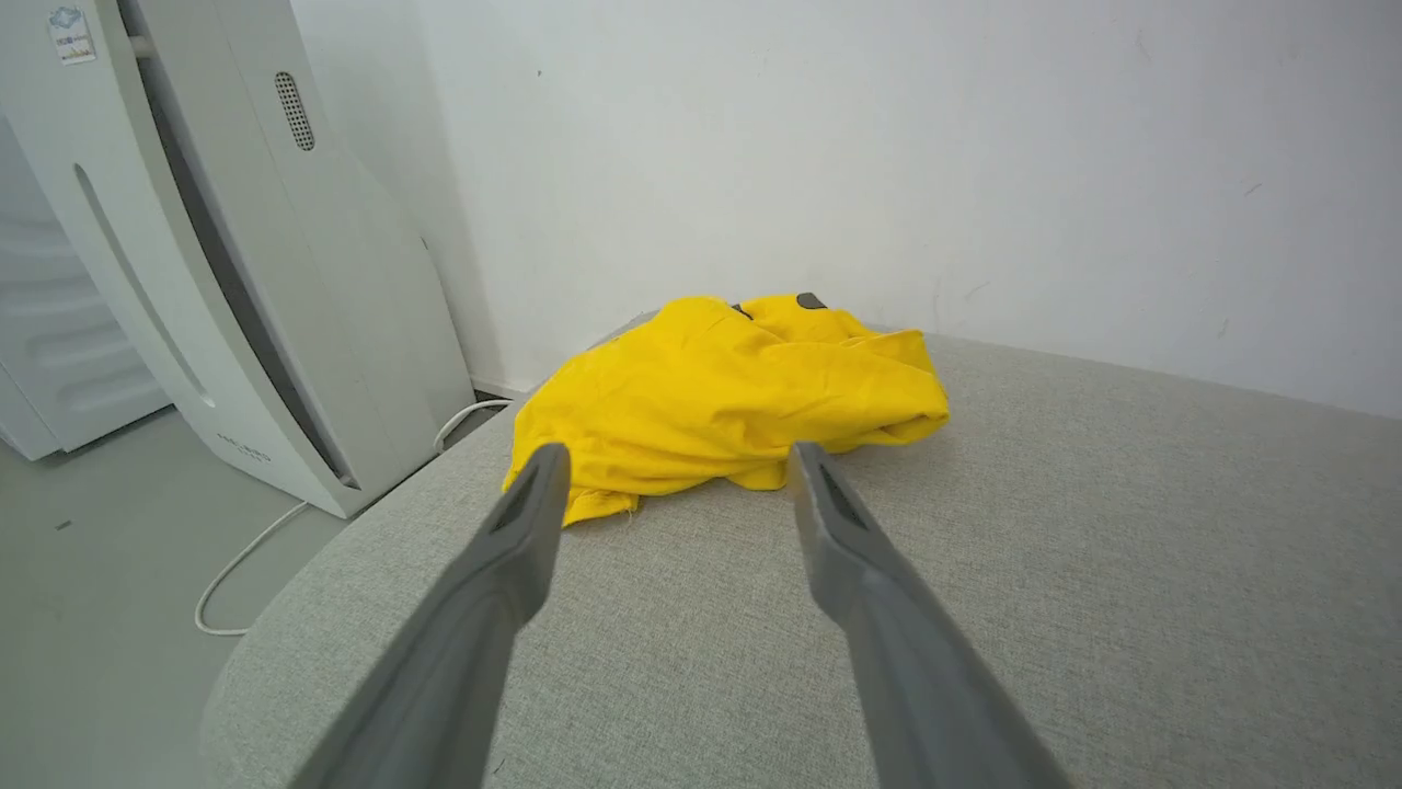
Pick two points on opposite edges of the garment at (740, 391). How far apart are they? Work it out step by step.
Physical span ≈ 24.1 cm
Edges: (515, 430), (929, 360)
Apparent span = √((929 - 515)² + (430 - 360)²) = 420 px
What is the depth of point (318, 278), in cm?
70.8
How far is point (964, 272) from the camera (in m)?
0.60
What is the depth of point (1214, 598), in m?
0.22
